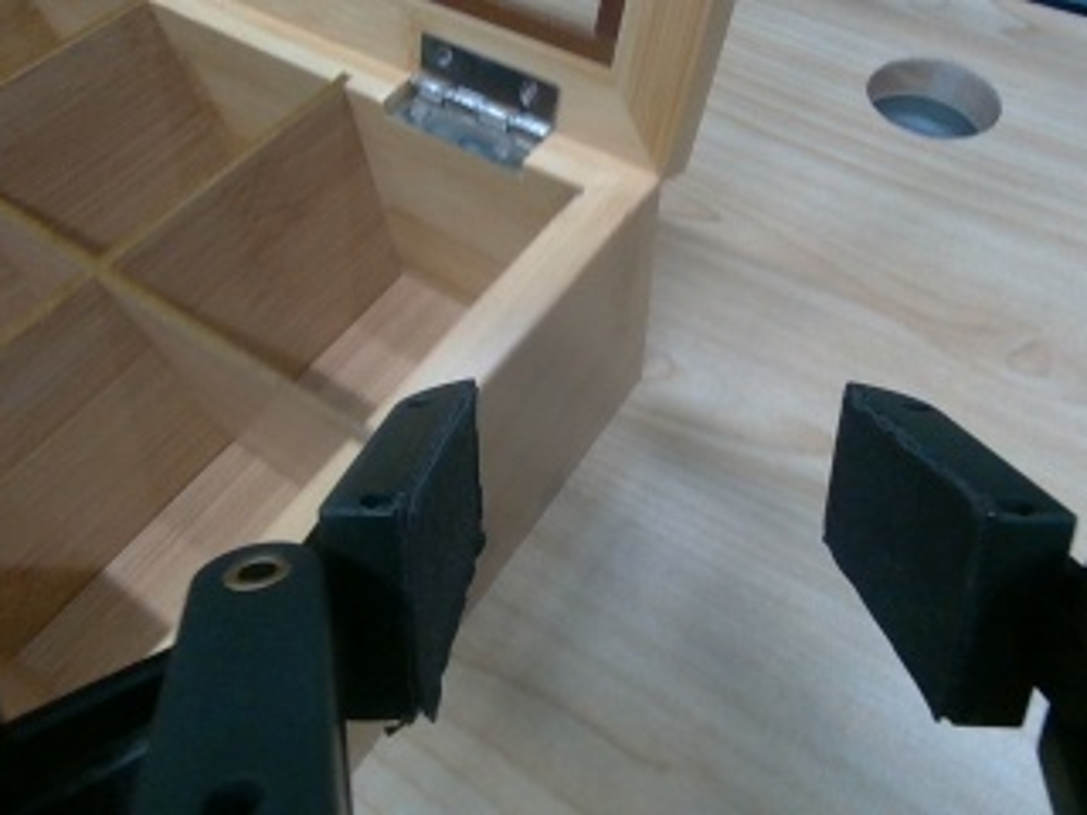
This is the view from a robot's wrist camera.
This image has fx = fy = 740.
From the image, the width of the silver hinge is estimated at 1.9 centimeters.
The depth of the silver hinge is 16.5 centimeters.
